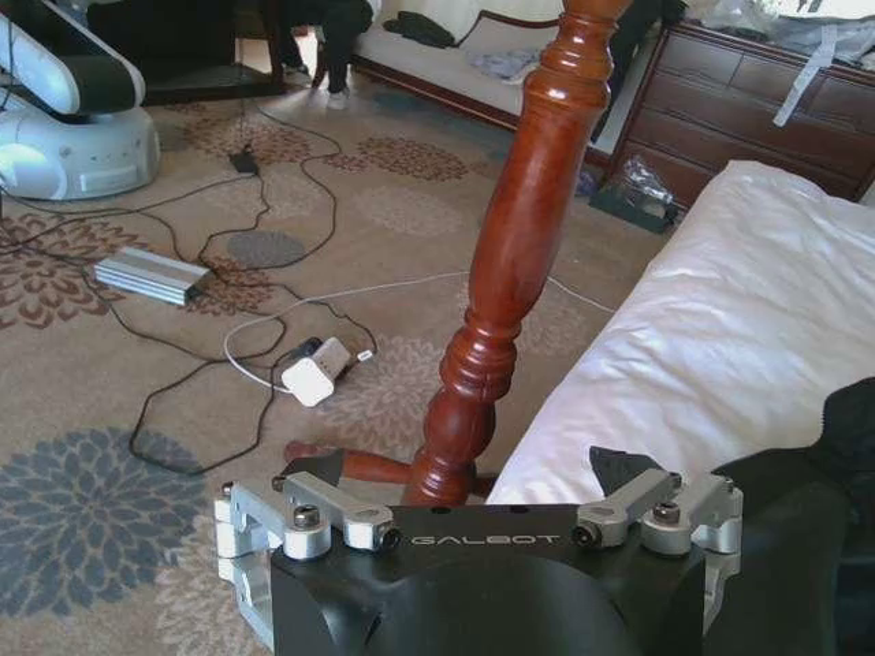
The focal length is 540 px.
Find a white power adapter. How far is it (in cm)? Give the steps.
Position in the image: (317, 373)
Opposite edges: (308, 357), (333, 392)
Size in pixels = √((333 − 308)² + (392 − 357)²) = 43 px
Actual size ≈ 9.6 cm
Distance = focal length × actual size ÷ size in pixels = 540 × 9.6 ÷ 43 = 120.6 cm
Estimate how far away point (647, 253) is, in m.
2.473
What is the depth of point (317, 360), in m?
1.232
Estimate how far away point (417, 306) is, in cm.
169.3
